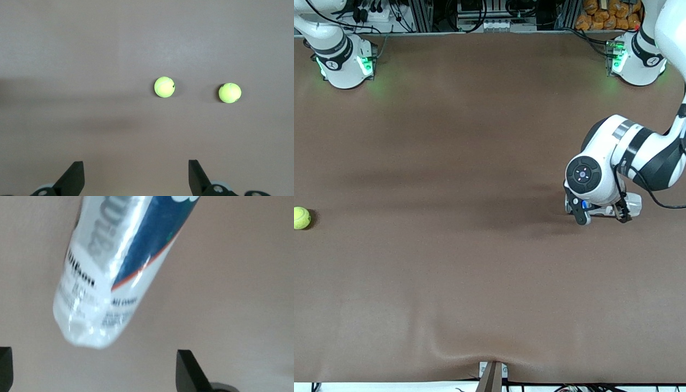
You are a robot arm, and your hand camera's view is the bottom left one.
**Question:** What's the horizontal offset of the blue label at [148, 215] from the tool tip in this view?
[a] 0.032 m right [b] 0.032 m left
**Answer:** a

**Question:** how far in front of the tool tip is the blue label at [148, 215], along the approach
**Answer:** 0.008 m

